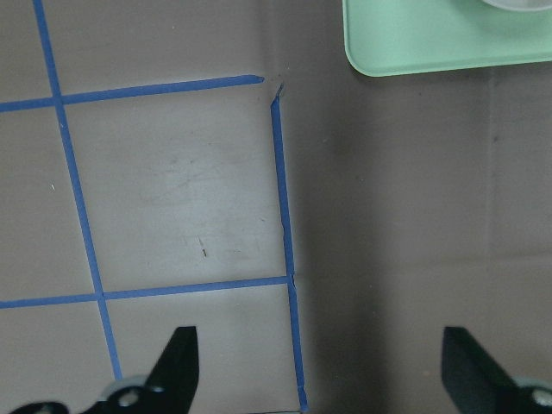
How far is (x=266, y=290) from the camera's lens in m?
0.487

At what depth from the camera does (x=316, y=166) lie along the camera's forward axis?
456mm

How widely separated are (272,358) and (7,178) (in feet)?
1.247

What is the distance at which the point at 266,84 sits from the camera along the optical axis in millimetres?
437

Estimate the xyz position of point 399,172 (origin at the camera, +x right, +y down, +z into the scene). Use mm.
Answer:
(139, -42, 458)

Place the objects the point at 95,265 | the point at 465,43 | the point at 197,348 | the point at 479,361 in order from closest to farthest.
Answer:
the point at 479,361 < the point at 197,348 < the point at 465,43 < the point at 95,265

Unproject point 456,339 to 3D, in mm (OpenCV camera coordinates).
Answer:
(60, 44, 135)

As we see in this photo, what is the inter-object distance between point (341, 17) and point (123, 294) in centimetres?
40.4

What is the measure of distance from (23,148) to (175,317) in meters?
0.262

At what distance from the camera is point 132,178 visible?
0.458m

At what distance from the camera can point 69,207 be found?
46.4 cm

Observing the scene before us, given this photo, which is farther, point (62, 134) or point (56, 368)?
point (56, 368)

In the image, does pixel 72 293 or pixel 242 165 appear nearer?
pixel 242 165

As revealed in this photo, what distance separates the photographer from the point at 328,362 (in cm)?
50.9

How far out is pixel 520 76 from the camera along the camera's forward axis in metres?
0.437

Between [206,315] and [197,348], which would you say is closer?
[197,348]

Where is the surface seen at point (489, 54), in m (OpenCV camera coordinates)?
(0.227, -0.166, 0.429)

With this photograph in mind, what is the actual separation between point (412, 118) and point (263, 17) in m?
0.196

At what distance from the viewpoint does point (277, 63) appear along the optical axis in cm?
43.3

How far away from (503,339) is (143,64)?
541mm

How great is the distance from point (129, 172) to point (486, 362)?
0.418 m

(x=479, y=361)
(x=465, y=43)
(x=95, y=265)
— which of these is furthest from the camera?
(x=95, y=265)

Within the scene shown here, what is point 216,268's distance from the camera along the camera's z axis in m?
0.481
